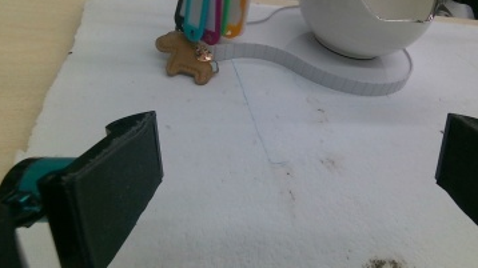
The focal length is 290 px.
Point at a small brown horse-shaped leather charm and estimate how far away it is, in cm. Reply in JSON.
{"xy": [187, 59], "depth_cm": 23.9}
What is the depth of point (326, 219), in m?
0.17
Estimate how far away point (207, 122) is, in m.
0.21
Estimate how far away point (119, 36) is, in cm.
26.2
